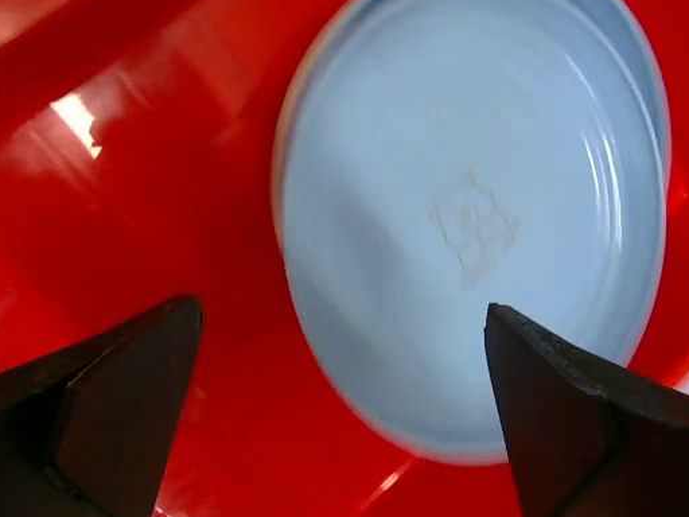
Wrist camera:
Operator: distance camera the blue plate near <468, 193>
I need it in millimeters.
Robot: 242 millimeters.
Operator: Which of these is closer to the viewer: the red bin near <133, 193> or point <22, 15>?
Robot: Point <22, 15>.
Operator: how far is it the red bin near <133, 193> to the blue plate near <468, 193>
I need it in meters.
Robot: 0.146 meters.
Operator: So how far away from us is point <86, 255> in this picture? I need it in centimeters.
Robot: 21.8 centimeters.
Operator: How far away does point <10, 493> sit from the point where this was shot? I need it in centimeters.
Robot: 7.3 centimeters.
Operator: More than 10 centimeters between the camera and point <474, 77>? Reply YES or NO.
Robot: YES.
